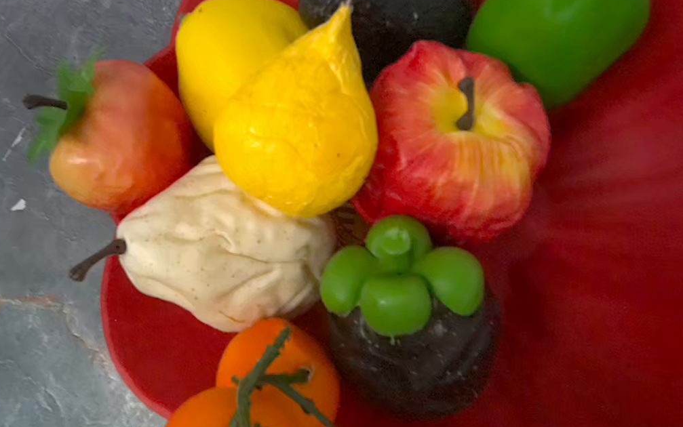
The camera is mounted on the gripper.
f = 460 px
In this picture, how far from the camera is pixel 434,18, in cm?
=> Its depth is about 18.4 centimetres.
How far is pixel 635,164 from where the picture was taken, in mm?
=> That's 198 millimetres.
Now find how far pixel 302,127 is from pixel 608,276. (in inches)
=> Just about 5.1 inches.
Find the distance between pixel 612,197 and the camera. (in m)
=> 0.202 metres from the camera.
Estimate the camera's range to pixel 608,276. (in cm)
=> Around 19.1 centimetres.
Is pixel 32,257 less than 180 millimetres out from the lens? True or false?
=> false
